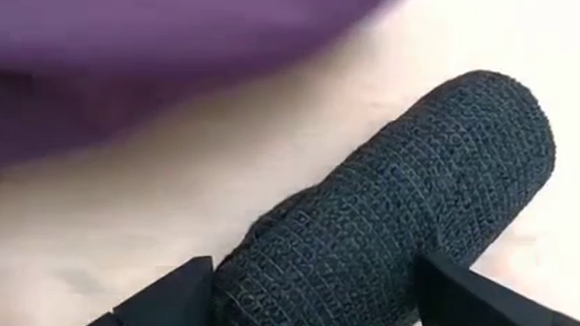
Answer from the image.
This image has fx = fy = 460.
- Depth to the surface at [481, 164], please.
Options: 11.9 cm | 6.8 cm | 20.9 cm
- 11.9 cm
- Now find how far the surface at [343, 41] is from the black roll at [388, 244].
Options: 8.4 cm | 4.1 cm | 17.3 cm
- 8.4 cm
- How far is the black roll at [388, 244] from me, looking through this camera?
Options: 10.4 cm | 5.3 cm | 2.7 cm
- 10.4 cm
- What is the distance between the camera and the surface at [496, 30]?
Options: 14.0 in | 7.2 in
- 7.2 in
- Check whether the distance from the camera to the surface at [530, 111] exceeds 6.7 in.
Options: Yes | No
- No
